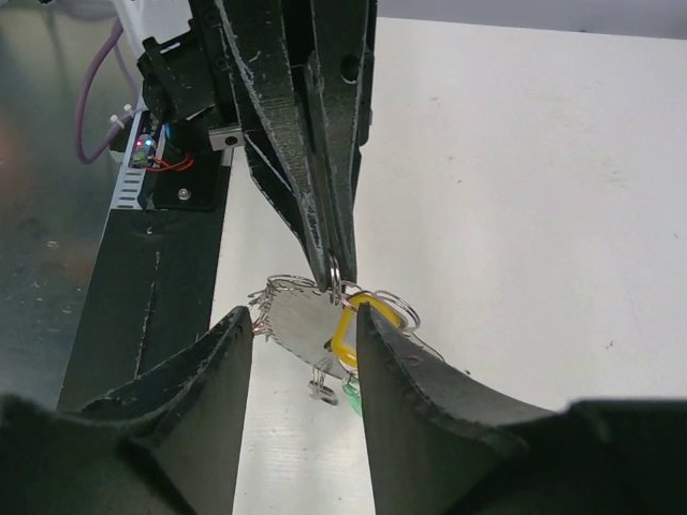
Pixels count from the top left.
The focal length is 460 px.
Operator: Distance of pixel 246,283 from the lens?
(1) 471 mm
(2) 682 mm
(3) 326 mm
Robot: (1) 471 mm
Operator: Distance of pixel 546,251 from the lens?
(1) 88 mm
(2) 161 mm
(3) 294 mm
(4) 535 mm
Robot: (4) 535 mm
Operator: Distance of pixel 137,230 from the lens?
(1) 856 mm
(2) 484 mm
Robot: (2) 484 mm
